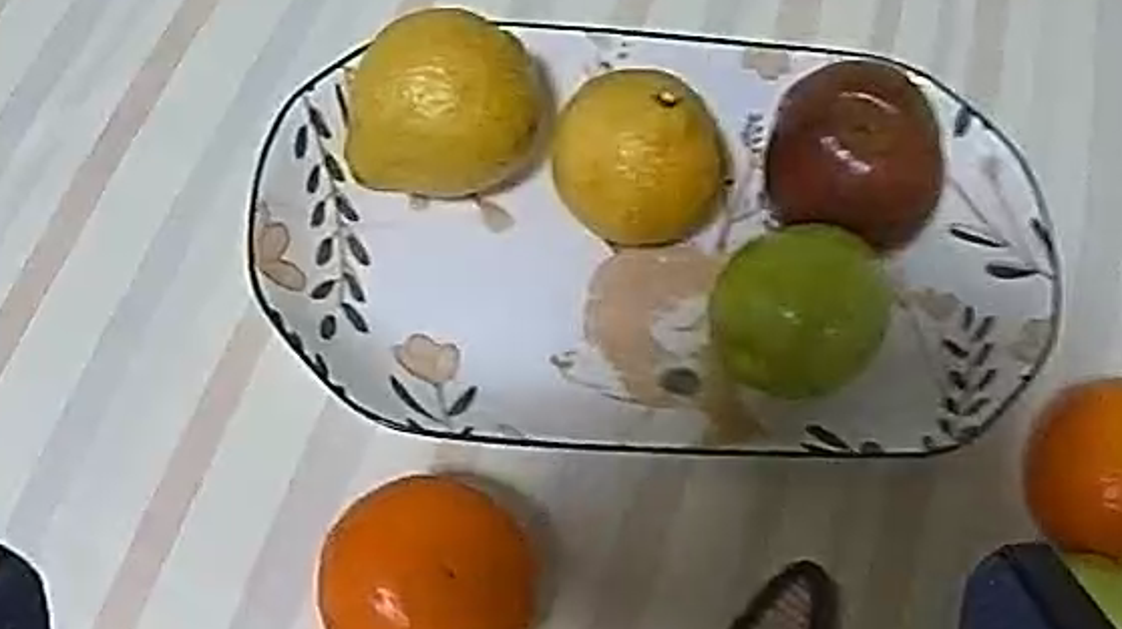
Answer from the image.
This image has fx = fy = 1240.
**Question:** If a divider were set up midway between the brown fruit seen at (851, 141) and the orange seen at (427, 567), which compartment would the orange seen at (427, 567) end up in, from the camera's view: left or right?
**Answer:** Left

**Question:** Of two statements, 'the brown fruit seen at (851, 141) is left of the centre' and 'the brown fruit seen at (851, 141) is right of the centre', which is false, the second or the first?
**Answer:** The first

